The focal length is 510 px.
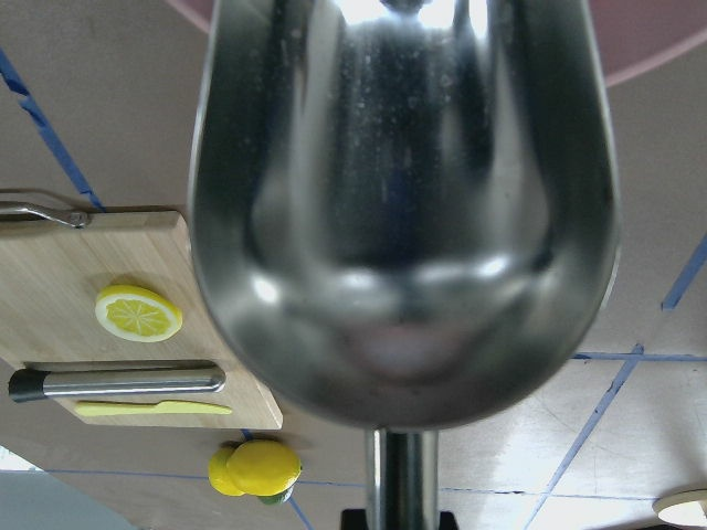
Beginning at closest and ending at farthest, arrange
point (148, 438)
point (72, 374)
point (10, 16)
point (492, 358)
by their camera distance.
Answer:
1. point (492, 358)
2. point (10, 16)
3. point (72, 374)
4. point (148, 438)

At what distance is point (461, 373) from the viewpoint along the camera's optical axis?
0.338 feet

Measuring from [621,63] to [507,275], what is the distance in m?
0.076

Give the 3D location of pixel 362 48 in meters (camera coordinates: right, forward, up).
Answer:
(0.002, 0.110, 0.046)

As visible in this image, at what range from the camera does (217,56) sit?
107 mm

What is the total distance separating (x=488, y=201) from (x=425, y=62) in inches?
1.29

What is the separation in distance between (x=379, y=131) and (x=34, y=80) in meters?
0.245

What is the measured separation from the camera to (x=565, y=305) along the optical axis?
10.8cm

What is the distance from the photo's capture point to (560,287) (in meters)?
0.108

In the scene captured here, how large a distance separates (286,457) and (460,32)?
0.607 m

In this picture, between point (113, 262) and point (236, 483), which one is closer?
point (113, 262)

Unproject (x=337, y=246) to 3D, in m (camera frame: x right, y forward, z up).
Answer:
(-0.004, 0.106, 0.003)

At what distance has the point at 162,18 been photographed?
237 mm

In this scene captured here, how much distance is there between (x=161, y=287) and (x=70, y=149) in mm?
116

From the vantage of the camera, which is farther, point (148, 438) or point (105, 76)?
point (148, 438)

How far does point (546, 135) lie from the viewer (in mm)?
108

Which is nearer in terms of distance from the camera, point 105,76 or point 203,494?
point 105,76

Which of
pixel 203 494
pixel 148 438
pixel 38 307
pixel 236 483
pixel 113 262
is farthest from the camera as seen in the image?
pixel 203 494

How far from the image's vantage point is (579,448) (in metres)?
0.599

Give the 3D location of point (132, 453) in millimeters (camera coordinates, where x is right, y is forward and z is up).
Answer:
(-320, 732, -273)

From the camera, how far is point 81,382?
47.2cm

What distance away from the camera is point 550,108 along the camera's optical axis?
0.108 meters

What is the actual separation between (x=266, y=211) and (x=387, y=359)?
40 mm
